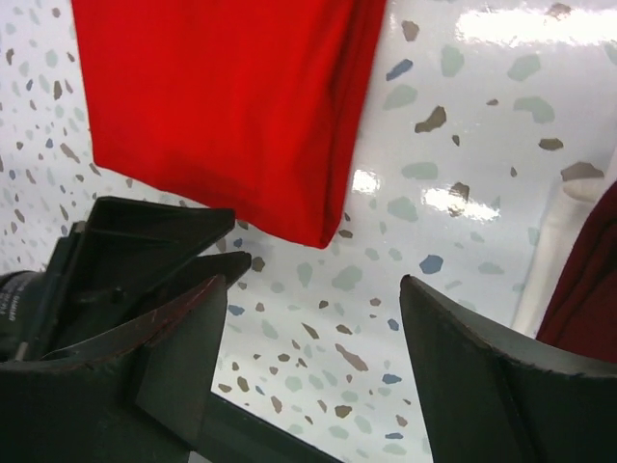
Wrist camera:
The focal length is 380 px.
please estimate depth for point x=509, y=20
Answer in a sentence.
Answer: In camera coordinates, point x=509, y=20 has a depth of 17.9 cm.
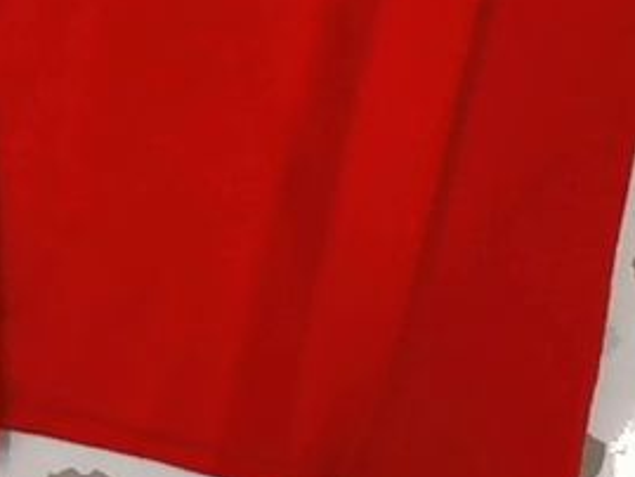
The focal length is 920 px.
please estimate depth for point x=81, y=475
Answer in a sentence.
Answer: In camera coordinates, point x=81, y=475 has a depth of 21.4 cm.
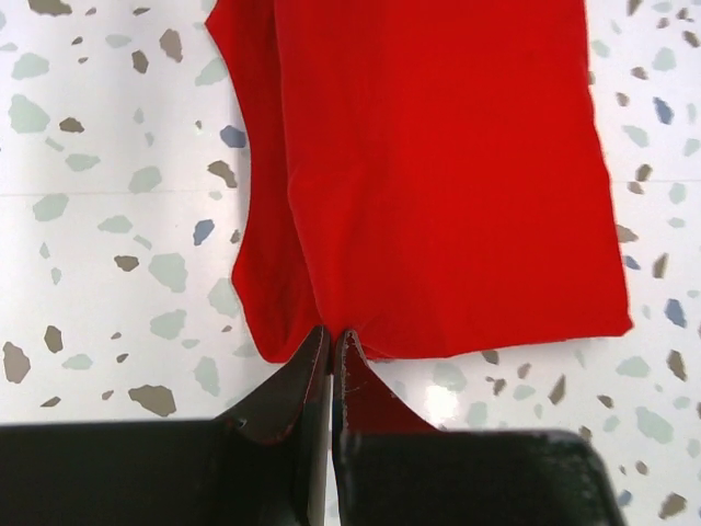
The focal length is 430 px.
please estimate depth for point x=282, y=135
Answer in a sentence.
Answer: In camera coordinates, point x=282, y=135 has a depth of 23.8 cm.
